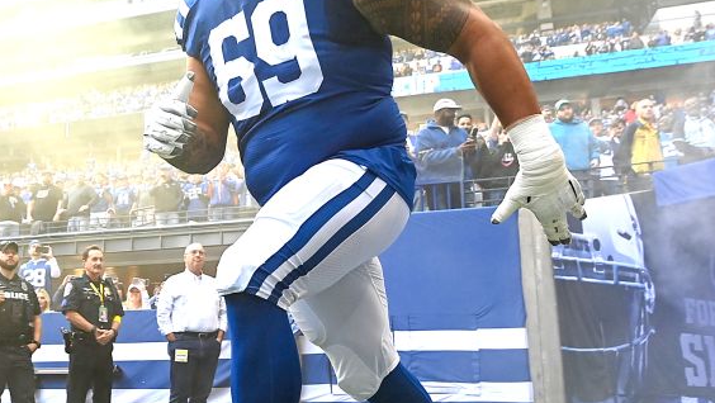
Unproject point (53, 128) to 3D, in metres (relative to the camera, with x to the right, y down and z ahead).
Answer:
(-1.10, -0.26, 2.52)

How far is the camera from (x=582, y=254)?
298 cm

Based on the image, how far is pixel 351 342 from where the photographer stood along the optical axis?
130 cm

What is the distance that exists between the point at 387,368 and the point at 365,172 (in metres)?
0.41

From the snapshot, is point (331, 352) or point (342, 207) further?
point (331, 352)

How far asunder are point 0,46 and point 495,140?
179 centimetres

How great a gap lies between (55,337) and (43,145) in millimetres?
1065

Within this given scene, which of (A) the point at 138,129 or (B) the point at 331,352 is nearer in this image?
(B) the point at 331,352

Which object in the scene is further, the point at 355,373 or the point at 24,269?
the point at 24,269

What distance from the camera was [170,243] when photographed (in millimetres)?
2633

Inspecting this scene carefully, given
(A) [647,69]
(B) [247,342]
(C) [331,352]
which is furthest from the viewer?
(A) [647,69]

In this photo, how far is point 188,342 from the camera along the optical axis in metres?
3.06

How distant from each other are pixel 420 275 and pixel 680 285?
0.89 meters

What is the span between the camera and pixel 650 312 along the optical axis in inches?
113

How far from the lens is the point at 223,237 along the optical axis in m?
2.61

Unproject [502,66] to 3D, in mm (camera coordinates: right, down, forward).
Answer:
(210, -206, 1182)

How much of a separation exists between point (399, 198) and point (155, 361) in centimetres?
250

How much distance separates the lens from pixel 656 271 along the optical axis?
9.33 ft

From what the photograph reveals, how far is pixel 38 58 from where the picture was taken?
2491 millimetres

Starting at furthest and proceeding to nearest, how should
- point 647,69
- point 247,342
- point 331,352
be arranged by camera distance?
point 647,69, point 331,352, point 247,342

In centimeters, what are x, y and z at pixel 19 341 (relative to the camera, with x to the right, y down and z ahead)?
(-141, 59, 287)

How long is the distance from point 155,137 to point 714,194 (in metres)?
2.06

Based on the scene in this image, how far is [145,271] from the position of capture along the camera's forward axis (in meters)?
2.78
